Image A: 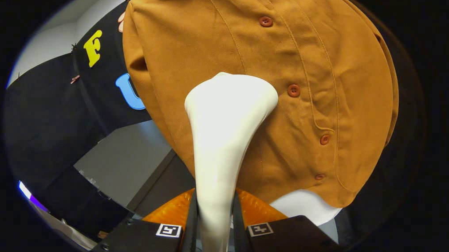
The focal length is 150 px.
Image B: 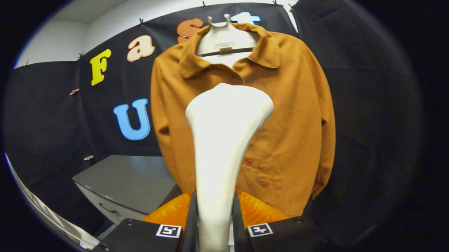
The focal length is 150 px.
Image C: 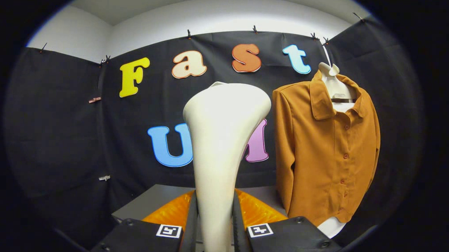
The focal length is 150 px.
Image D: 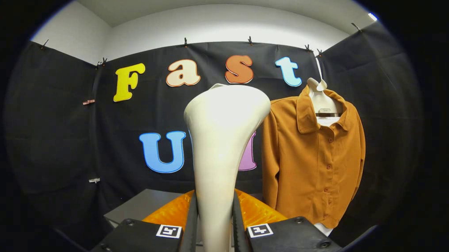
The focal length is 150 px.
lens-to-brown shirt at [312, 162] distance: 36.9 centimeters
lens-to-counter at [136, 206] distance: 39.0 centimeters
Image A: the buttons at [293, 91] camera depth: 14.9 centimeters
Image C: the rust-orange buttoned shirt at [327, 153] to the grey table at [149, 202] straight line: 61.7 centimeters
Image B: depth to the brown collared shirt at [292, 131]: 29.2 centimeters
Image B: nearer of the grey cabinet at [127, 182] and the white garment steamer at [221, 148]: the white garment steamer
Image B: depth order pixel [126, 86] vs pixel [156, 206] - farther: pixel [126, 86]
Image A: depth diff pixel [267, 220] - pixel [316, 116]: -7.5 centimeters
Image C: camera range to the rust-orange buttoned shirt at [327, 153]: 32.9 centimeters
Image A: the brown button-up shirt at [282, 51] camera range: 13.2 centimeters
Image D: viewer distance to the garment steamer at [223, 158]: 12.2 centimeters
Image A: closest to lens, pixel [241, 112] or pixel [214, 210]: pixel [214, 210]
